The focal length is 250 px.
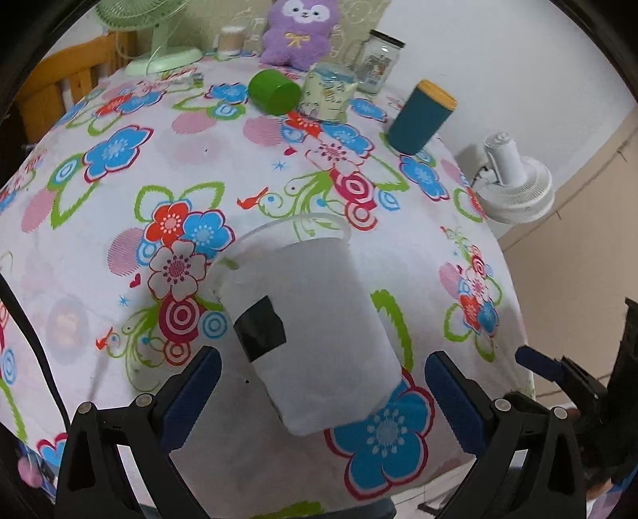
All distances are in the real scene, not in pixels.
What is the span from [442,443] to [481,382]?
7.0 centimetres

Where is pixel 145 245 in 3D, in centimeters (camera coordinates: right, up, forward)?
(-12.1, 2.2, 13.6)

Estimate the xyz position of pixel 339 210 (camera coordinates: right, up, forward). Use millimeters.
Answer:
(16, 58, 202)

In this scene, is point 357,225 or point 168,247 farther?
point 357,225

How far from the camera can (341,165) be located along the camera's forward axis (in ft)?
0.759

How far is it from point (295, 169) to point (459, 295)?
194 mm

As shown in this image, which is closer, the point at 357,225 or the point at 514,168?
the point at 357,225

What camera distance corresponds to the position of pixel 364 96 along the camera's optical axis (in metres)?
0.370

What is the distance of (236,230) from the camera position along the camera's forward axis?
0.535 ft

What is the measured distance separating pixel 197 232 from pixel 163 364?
9.1cm

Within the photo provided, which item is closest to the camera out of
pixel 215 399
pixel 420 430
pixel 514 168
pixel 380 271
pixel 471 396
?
pixel 471 396

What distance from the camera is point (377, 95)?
397 millimetres

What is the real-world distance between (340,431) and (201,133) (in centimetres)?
28.3

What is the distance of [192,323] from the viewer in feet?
0.420

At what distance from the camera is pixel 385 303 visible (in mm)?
176

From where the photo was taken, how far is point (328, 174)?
0.715ft

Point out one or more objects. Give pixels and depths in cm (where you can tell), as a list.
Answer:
- floral tablecloth (119,191): 14.4 cm
- green cup (273,92): 20.9 cm
- white cup (311,331)
- purple plush (301,29)
- teal tumbler (419,118): 24.2 cm
- white fan (516,184): 50.4 cm

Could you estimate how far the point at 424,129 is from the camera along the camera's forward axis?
0.832 feet
